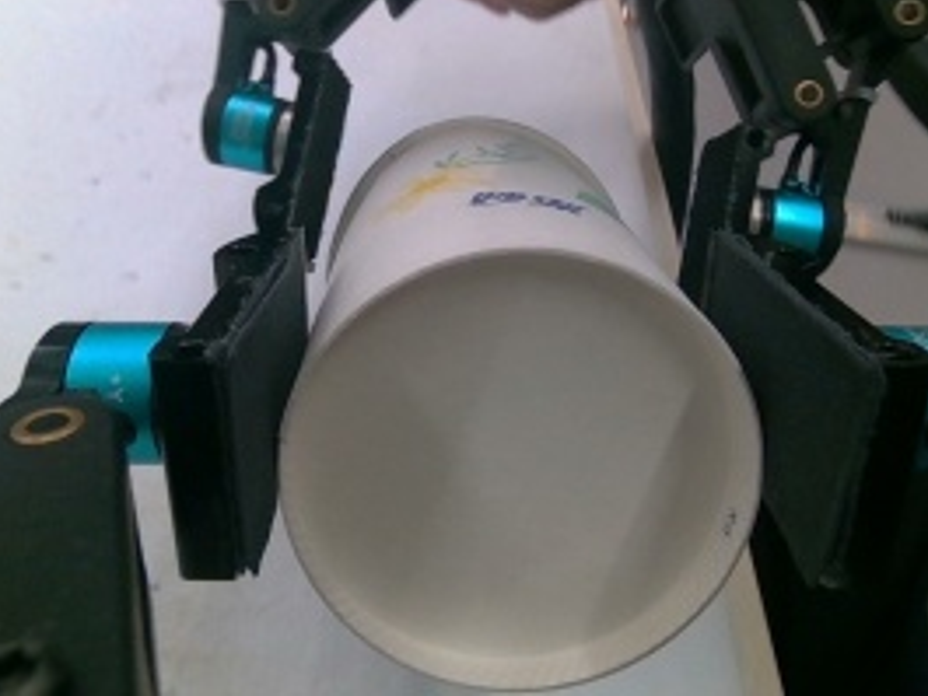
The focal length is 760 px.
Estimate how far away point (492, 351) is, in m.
0.082
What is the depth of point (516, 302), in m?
0.081
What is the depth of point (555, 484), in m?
0.086
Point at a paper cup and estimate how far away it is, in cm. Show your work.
Pixel: (520, 452)
Edge pixels: (308, 357), (759, 476)
Apparent size = sqrt((759 - 308)^2 + (476 - 357)^2) = 466 px
Physical size: about 5.2 cm
Distance from the camera = focal length * physical size / apparent size = 760 * 5.2 / 466 = 8.5 cm
